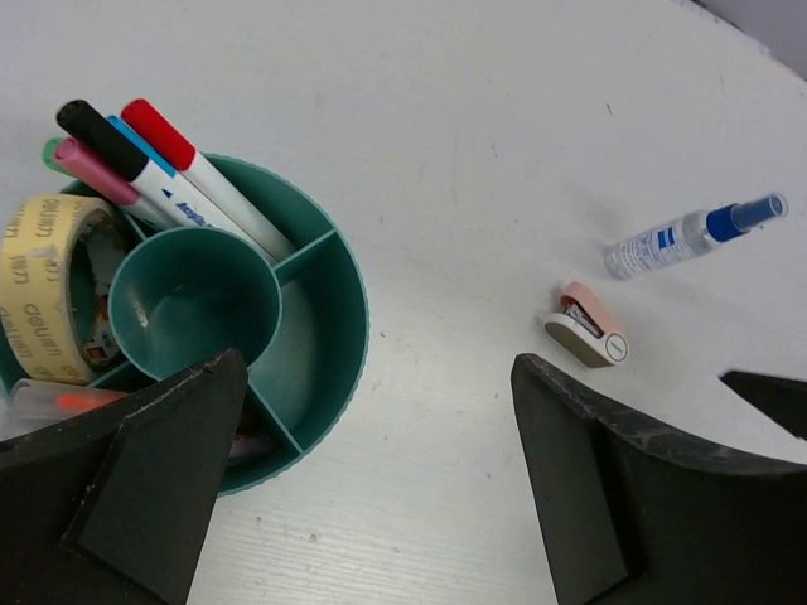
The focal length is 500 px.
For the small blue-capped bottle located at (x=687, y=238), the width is 0.030 metres.
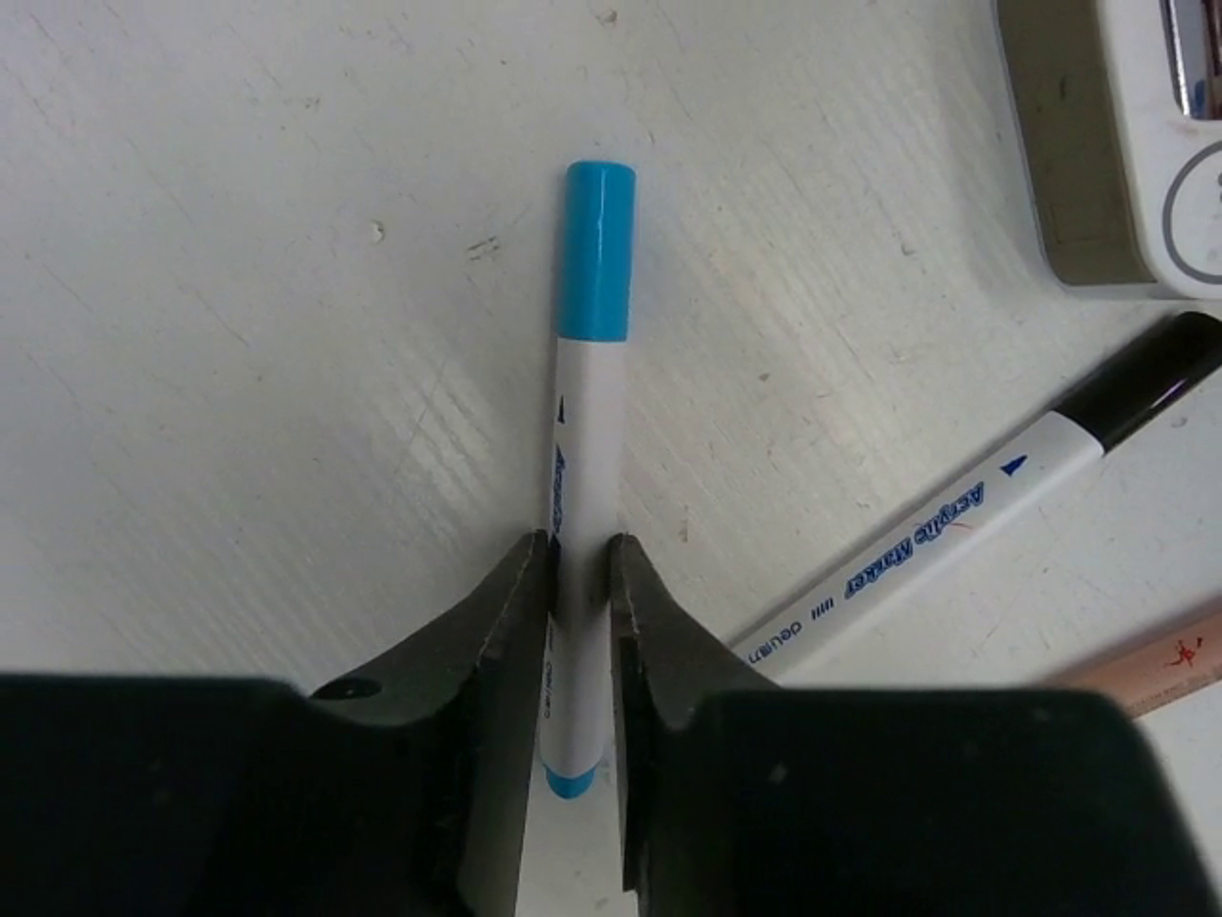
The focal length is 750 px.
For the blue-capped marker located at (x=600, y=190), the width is 0.012 metres.
